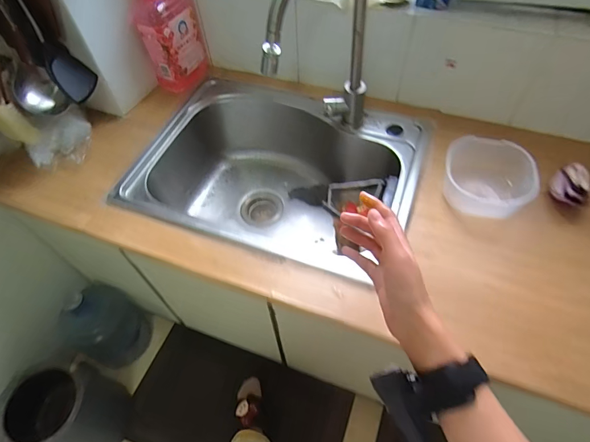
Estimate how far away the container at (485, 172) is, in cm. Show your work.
Opposite edges: (443, 178), (540, 178)
Real size ≈ 18.2 cm
Apparent size = 540 − 443 = 97 px
Focal length ≈ 370 px
Distance = focal length × real size / apparent size = 370 × 18.2 / 97 = 69.4 cm
